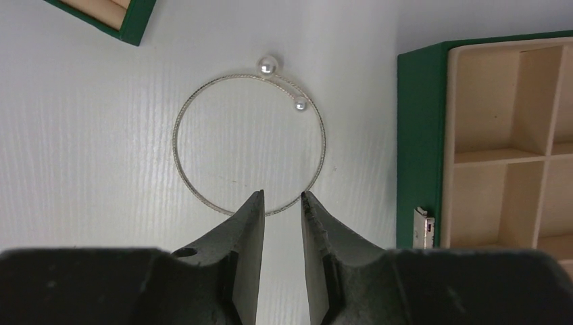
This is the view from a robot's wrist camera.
Projected onto the approach axis, the distance from the fingertips to the green case @ 422,63 comes to 3 inches.
The side-to-side move that centers the gripper on the green case @ 422,63 is 3 inches right.
In the gripper's forward direction, the gap from the tips to the pearl bead @ 267,64 measures 4 inches.
